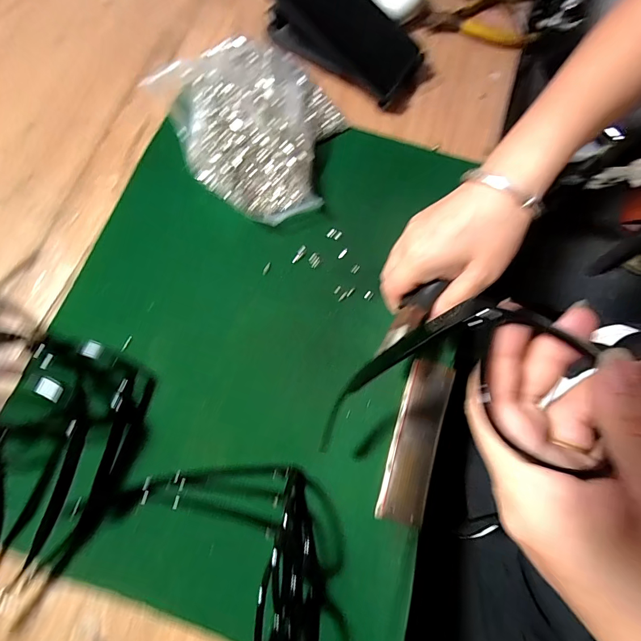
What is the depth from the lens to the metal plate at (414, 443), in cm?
27.9
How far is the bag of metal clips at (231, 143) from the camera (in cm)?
32.7
